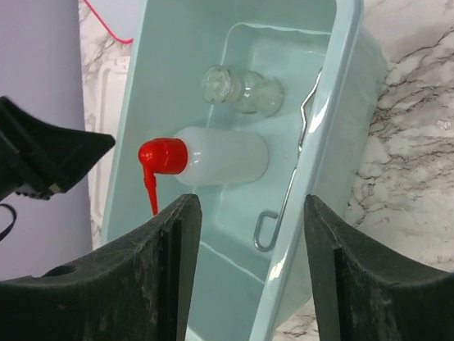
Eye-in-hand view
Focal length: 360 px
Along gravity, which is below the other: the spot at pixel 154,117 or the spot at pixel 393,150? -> the spot at pixel 393,150
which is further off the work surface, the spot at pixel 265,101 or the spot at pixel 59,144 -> the spot at pixel 59,144
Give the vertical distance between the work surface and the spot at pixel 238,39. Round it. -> 3 cm
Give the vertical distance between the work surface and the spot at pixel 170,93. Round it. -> 10 cm
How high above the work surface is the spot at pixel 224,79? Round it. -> 8 cm
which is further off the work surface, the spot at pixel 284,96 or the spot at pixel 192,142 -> the spot at pixel 192,142
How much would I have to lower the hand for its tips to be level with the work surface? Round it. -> 22 cm
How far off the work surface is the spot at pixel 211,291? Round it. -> 9 cm
